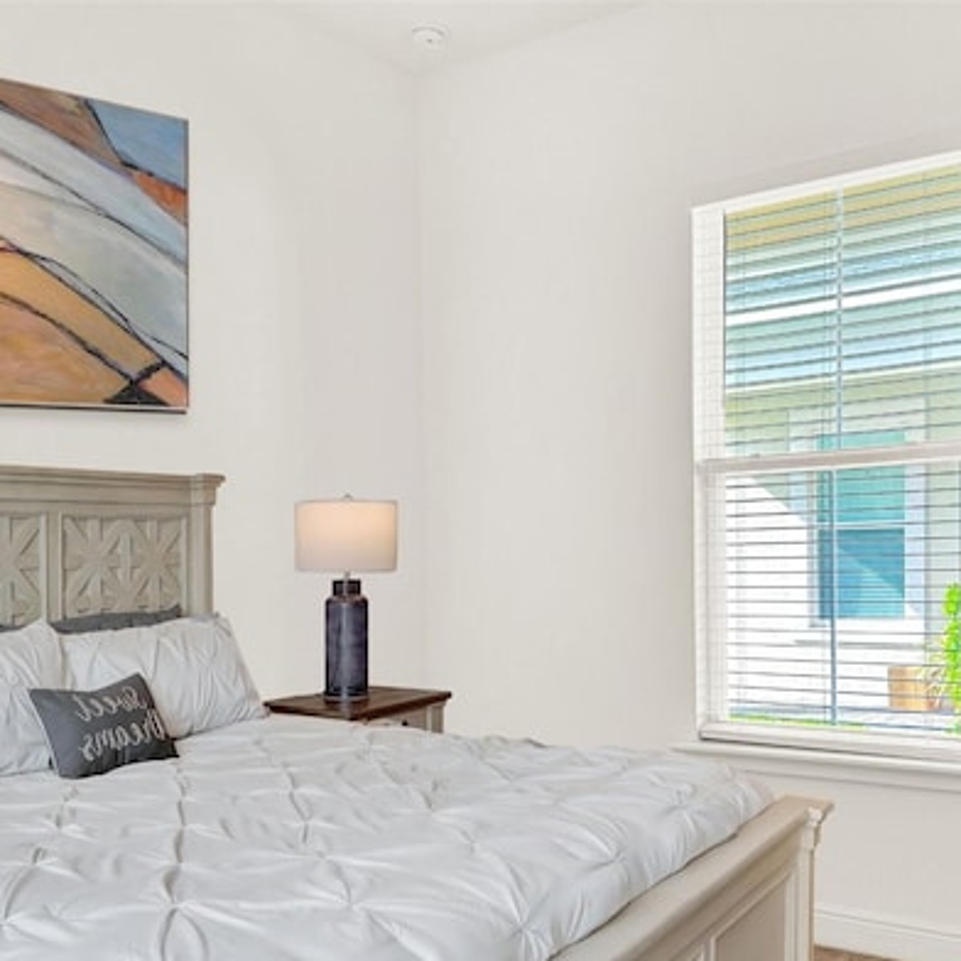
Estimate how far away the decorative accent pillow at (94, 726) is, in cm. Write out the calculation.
Endpoints: (45, 737), (158, 710)
True size: about 25.8 cm
Size in pixels = sqrt((158 - 45)^2 + (737 - 710)^2) = 116 px
Focal length: about 1060 px
Depth = focal length * true size / size in pixels = 1060 * 25.8 / 116 = 235.8 cm
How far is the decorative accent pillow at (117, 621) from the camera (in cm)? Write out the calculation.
Endpoints: (52, 626), (182, 614)
True size: about 36.6 cm
Size in pixels = sqrt((182 - 52)^2 + (626 - 614)^2) = 131 px
Depth = focal length * true size / size in pixels = 1060 * 36.6 / 131 = 296.2 cm
